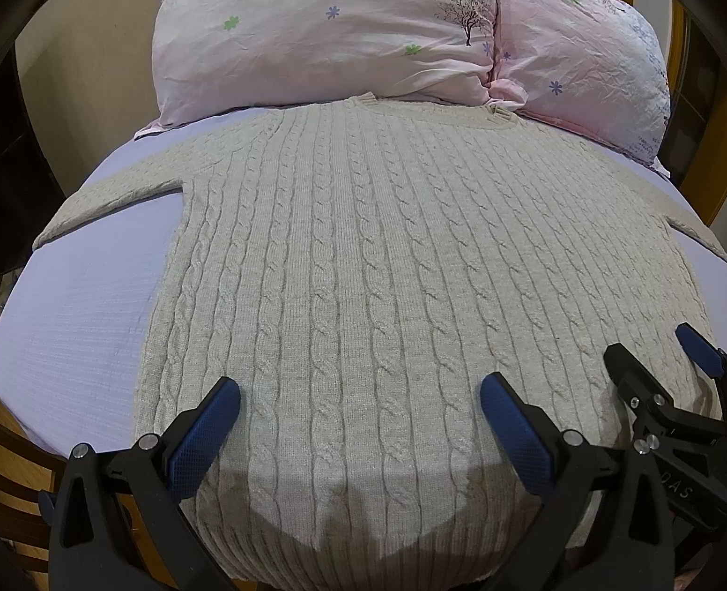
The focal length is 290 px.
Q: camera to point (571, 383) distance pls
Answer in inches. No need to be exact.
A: Approximately 4 in
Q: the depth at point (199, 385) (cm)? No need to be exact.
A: Approximately 11 cm
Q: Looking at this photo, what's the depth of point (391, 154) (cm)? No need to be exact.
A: Approximately 21 cm
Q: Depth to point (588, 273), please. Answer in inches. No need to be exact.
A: Approximately 6 in
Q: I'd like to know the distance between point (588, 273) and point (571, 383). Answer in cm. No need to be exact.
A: Approximately 8 cm
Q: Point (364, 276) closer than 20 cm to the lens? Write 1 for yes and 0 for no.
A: 1
